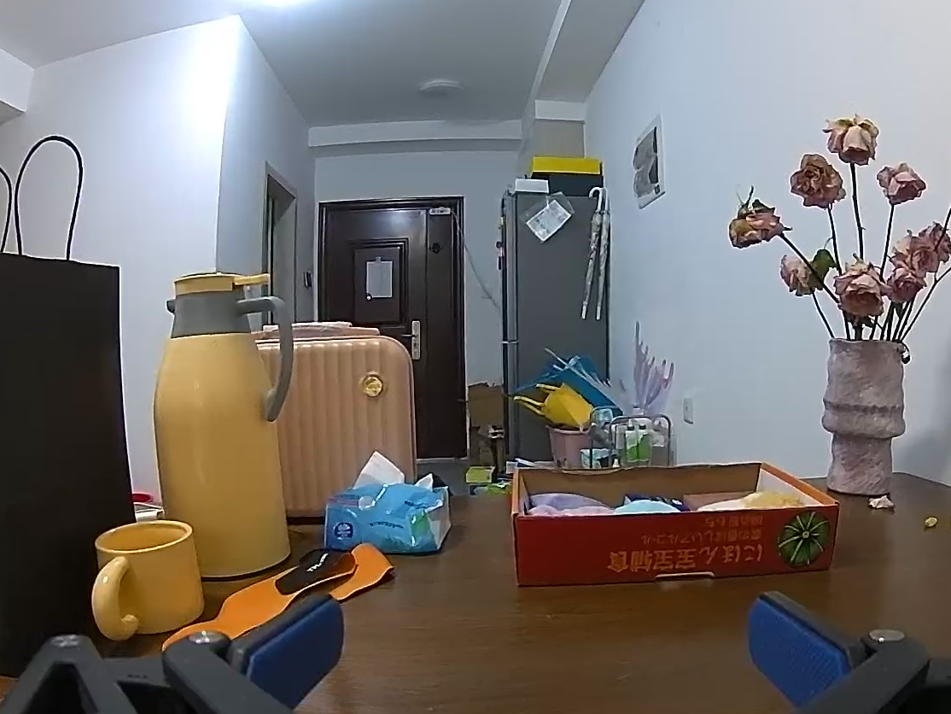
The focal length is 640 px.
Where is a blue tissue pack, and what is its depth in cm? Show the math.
Pixel: (391, 517)
Edge pixels: (325, 518), (448, 518)
Size in the image = 448 - 325 = 123 px
True size ~ 13.9 cm
Distance = focal length * true size / size in the image = 640 * 13.9 / 123 = 72.3 cm
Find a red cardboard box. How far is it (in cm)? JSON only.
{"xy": [756, 541], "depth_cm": 59.4}
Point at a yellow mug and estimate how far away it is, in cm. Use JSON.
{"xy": [145, 587], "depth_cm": 44.0}
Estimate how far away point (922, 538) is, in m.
0.680
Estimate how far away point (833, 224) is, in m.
1.264
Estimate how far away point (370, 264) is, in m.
4.821
